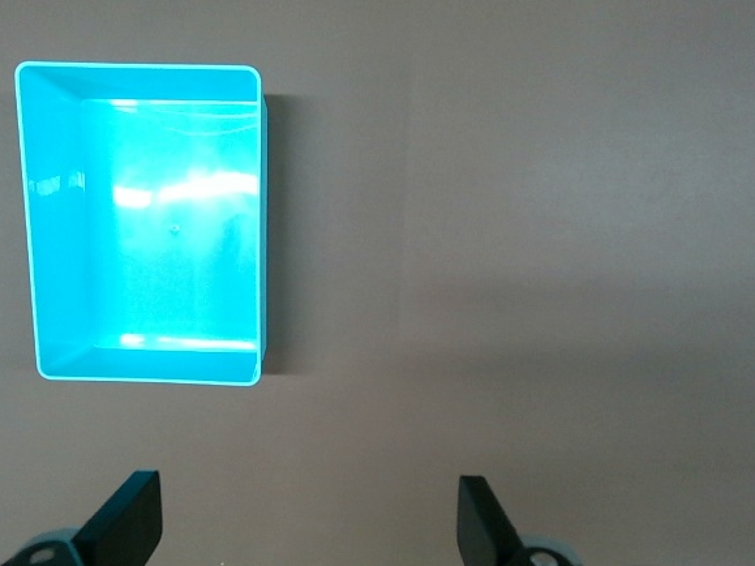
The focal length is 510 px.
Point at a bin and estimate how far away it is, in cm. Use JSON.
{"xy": [41, 228], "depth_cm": 51.4}
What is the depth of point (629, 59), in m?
0.569
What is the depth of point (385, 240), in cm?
60.5
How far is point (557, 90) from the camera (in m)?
0.576
